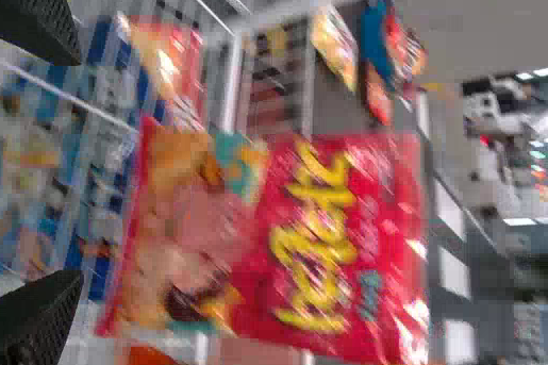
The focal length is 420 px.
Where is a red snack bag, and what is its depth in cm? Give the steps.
Position in the image: (328, 284)
Edge pixels: (328, 136), (328, 354)
Size in pixels = 354 - 136 = 218 px
True size: about 14.7 cm
Distance from the camera = focal length * true size / size in pixels = 420 * 14.7 / 218 = 28.3 cm
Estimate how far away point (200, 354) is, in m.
0.37
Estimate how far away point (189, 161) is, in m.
0.31
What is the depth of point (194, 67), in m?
0.43
